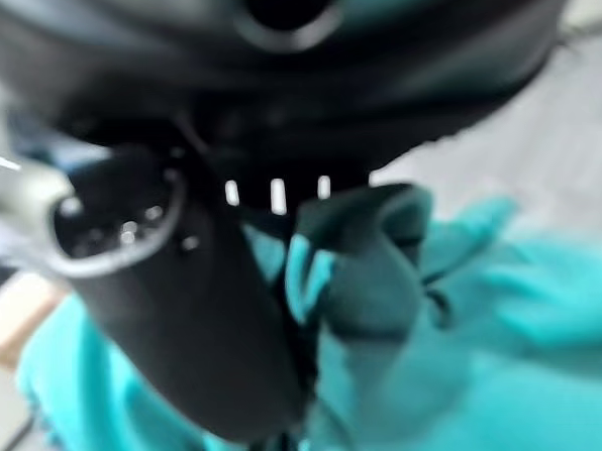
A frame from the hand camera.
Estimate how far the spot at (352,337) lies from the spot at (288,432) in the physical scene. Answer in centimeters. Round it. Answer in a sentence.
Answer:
distance from the spot at (288,432) to the spot at (352,337) is roughly 3 centimeters
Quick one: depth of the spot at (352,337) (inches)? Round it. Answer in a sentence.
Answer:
In this image, the depth of the spot at (352,337) is roughly 3 inches.
